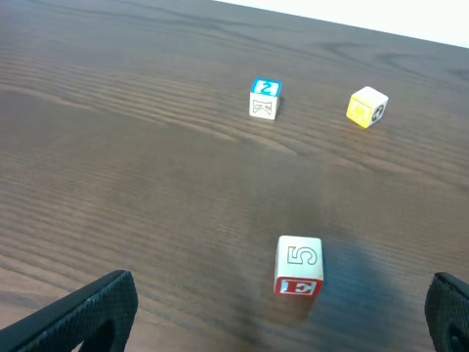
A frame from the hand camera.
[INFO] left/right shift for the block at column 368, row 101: 9.7 cm right.
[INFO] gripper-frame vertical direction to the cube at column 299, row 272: Down.
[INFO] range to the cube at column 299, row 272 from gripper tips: 11.0 cm.
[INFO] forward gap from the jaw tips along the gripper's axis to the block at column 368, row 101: 27.2 cm.
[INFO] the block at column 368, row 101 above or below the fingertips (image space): Above.
